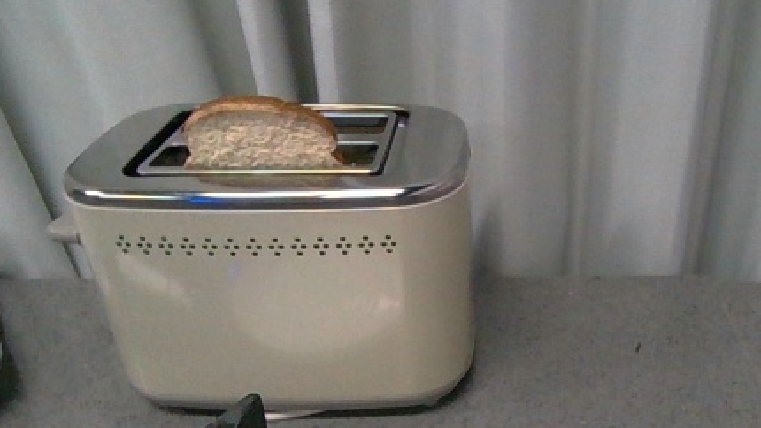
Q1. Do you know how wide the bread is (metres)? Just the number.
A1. 0.047

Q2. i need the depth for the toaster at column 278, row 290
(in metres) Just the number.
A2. 0.441

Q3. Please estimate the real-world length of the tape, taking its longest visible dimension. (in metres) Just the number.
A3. Not in frame.

